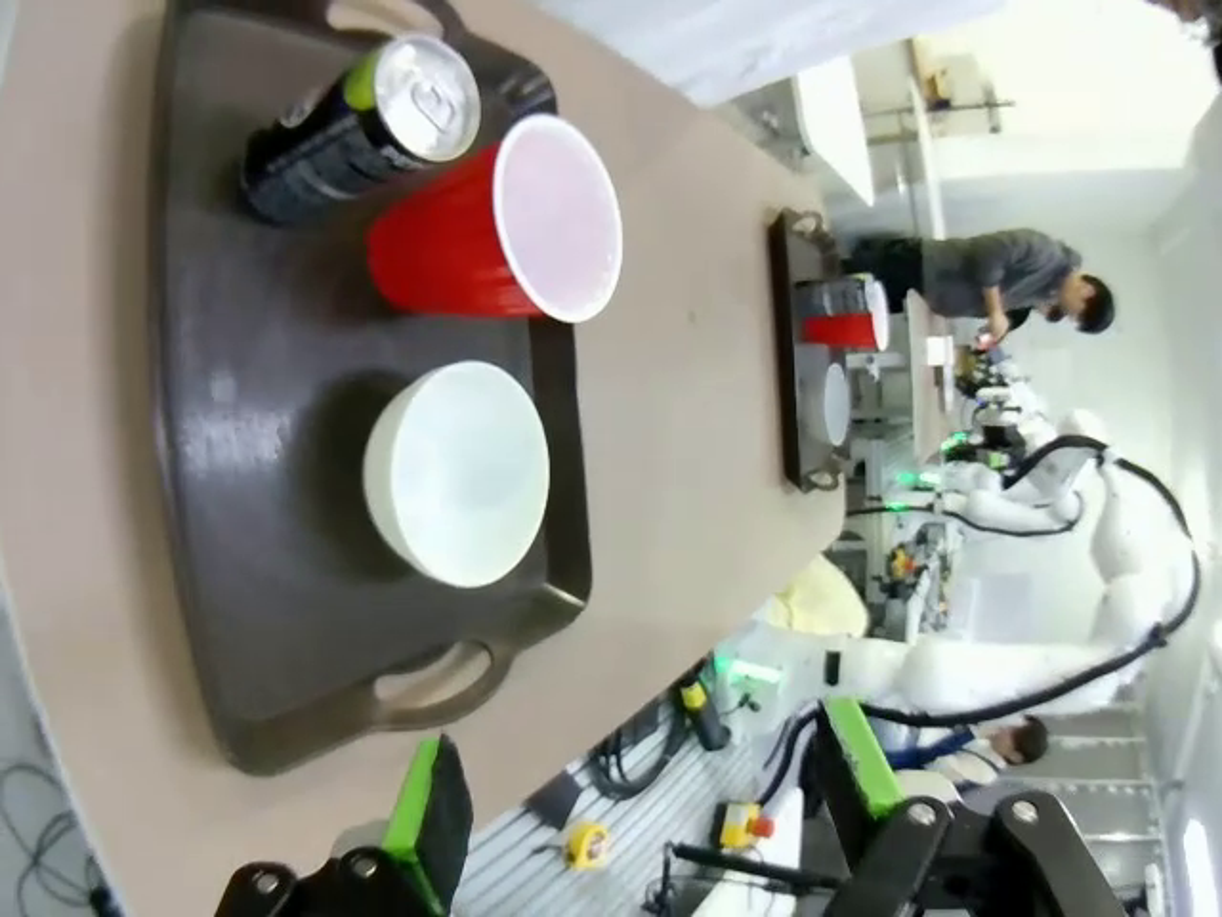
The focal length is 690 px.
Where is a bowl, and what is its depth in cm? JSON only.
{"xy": [455, 453], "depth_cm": 36.4}
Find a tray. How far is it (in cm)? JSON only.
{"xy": [281, 354], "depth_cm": 29.9}
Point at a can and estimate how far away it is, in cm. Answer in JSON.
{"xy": [401, 113], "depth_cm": 21.6}
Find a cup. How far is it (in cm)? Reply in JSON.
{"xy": [472, 218], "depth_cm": 27.7}
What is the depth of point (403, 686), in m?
0.362
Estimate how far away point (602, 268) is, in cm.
33.9
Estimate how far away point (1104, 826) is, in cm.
302.7
